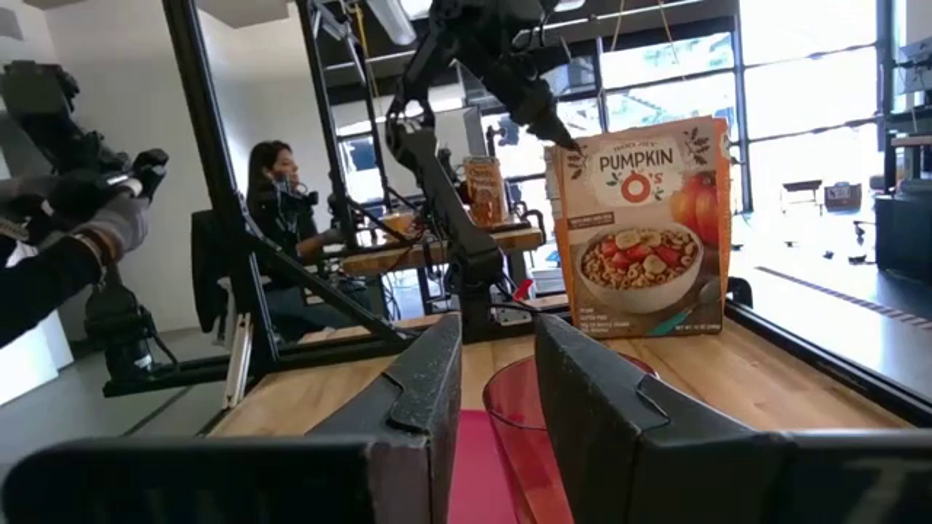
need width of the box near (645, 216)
22.5 centimetres
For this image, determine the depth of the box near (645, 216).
64.0 centimetres
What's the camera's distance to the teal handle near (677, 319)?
65.8 centimetres
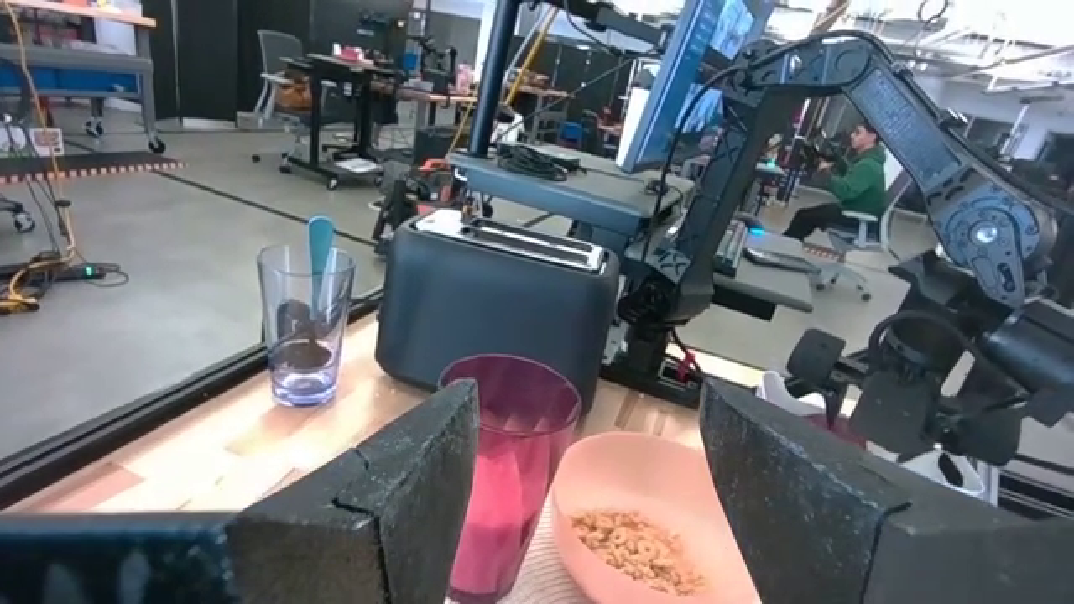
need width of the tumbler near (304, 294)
7.2 centimetres
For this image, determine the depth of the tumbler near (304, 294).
49.3 centimetres
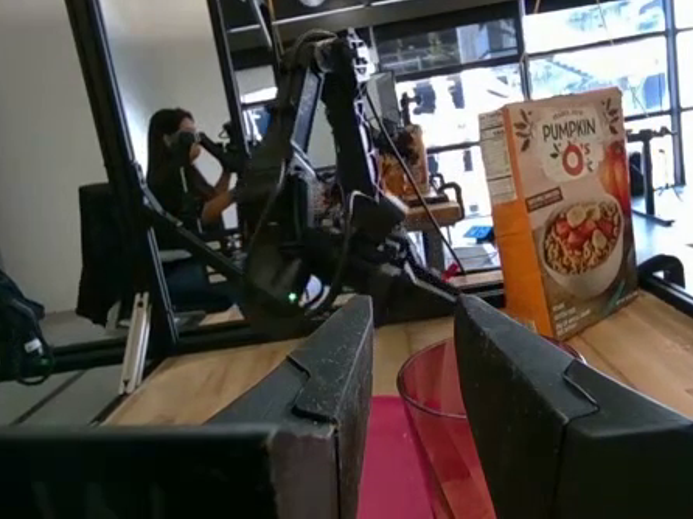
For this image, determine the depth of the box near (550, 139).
61.3 centimetres
